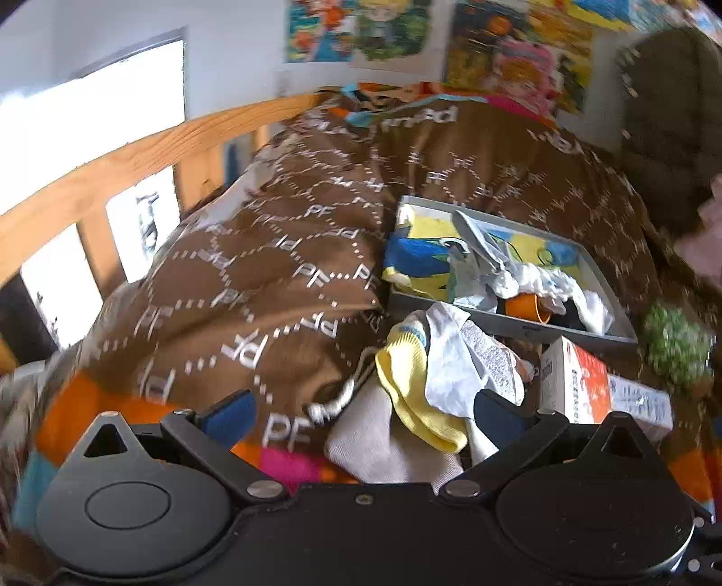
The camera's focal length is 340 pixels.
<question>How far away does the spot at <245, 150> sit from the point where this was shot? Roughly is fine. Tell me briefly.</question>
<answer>63 centimetres, roughly.</answer>
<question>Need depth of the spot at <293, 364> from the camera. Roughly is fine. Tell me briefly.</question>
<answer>Maybe 25 centimetres.</answer>
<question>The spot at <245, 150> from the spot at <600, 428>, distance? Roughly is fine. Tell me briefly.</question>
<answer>roughly 74 centimetres</answer>
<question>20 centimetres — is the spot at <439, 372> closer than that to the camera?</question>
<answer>No</answer>
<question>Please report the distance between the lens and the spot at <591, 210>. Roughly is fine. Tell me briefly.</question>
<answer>I'd say 57 centimetres.</answer>
